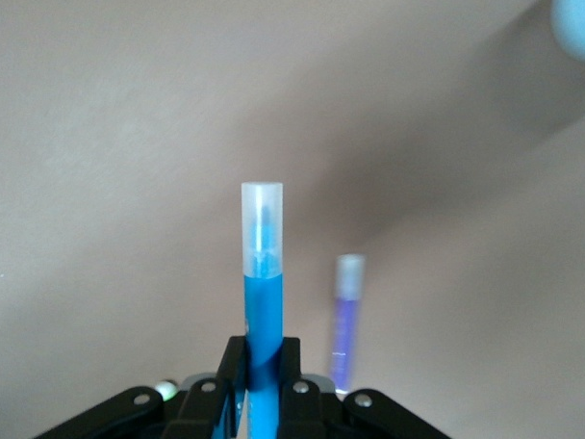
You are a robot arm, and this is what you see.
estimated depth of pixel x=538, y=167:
29.2 cm
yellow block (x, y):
No yellow block in this image
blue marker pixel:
x=262, y=282
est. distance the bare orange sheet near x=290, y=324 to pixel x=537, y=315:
No bare orange sheet in view
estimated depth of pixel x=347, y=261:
29.9 cm
